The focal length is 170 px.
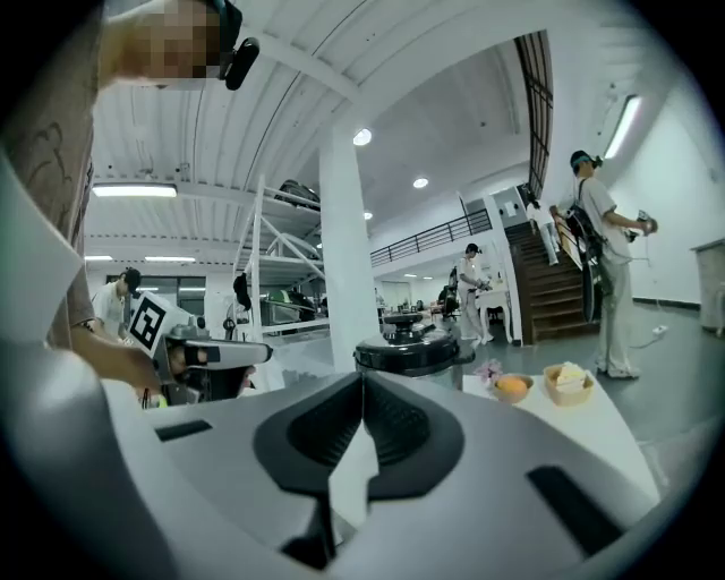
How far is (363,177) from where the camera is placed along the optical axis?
5524 mm

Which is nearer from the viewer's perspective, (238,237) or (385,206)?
(238,237)

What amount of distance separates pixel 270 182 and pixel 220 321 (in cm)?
405.2

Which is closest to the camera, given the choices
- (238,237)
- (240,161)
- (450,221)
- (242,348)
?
(242,348)

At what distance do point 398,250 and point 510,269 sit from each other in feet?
18.984

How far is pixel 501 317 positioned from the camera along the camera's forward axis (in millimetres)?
2910

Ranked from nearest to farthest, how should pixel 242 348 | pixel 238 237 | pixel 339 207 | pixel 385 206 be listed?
pixel 242 348 < pixel 339 207 < pixel 238 237 < pixel 385 206

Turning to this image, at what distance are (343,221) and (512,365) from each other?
2.080 metres

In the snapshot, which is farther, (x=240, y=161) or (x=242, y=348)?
(x=240, y=161)

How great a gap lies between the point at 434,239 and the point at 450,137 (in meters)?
3.682

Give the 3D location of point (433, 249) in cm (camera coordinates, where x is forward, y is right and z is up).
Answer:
(630.4, 277.9, 138.5)

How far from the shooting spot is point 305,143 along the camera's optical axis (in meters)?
1.544

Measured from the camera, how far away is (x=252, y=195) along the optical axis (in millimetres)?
2109

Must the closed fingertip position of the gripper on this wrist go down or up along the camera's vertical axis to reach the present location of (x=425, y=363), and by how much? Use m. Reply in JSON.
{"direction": "down", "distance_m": 0.085}

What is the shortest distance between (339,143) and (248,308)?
4.876ft

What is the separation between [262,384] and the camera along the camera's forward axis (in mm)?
791

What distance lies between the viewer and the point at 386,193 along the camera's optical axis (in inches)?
251.90

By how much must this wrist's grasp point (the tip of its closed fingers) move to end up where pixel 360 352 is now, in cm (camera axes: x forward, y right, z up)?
(24.2, 0.4, -9.1)

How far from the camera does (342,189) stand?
114.6 centimetres

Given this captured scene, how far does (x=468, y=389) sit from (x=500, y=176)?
7.998 metres

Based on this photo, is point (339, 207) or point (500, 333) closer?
point (339, 207)

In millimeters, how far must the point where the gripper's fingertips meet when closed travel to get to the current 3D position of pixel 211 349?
163

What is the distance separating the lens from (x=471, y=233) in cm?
558.2

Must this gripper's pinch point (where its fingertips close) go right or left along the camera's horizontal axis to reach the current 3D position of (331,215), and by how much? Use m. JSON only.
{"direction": "left", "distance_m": 0.205}

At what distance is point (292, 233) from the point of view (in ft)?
5.207

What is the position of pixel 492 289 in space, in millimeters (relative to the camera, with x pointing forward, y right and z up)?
(2235, 1984, -65)

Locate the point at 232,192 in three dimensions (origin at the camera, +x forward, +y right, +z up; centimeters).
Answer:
(191.1, -184.3, 133.1)
